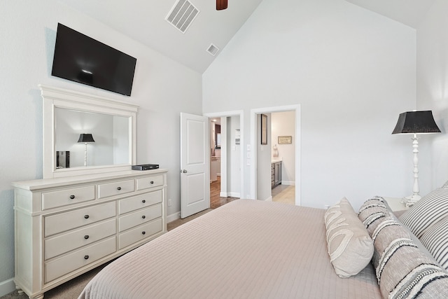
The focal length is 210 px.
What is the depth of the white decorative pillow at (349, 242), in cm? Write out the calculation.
Edge pixels: (328, 207), (361, 271)
Real size ≈ 33.2 cm
Apparent size = √((361 - 328)² + (271 - 207)²) = 72 px
Distance from the camera = focal length × real size / apparent size = 210 × 33.2 / 72 = 96.8 cm
